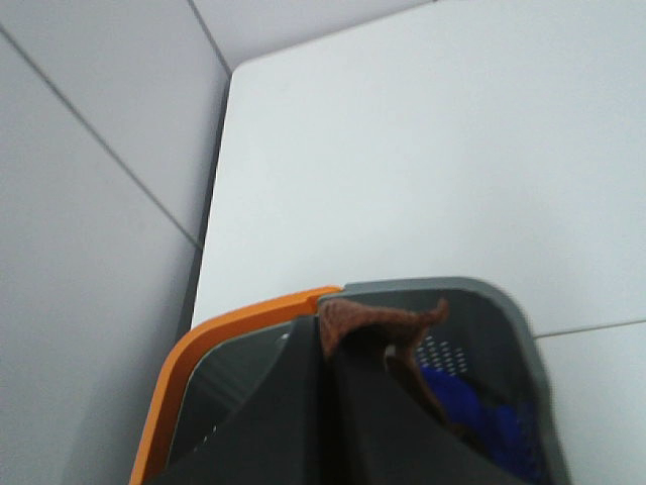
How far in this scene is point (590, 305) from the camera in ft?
1.63

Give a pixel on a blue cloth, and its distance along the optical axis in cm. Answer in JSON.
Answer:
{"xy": [474, 404], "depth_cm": 40.6}

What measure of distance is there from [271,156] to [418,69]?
0.27m

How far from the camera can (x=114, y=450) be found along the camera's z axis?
54.0cm

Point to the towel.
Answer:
[379,315]

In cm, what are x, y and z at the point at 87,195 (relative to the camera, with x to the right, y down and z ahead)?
(-25.4, -2.7, 54.5)

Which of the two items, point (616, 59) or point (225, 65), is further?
point (225, 65)

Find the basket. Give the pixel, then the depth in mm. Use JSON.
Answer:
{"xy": [494, 303], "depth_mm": 313}

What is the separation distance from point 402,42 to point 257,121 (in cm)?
27.2

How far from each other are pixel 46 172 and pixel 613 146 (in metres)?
0.62

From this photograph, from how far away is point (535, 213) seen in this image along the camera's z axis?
22.43 inches

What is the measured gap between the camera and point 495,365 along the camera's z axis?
14.12 inches

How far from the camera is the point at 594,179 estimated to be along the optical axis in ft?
1.87

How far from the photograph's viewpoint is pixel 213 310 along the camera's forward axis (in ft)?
2.09

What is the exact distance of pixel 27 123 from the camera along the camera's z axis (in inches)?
18.81

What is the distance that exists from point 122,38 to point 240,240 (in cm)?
30.2

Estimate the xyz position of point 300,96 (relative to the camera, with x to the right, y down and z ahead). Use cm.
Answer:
(-3.5, -20.8, 83.7)

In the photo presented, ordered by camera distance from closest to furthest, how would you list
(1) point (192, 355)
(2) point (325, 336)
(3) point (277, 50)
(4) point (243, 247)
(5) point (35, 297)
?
(2) point (325, 336), (1) point (192, 355), (5) point (35, 297), (4) point (243, 247), (3) point (277, 50)

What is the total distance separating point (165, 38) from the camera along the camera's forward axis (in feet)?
2.46

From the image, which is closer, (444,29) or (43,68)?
(43,68)
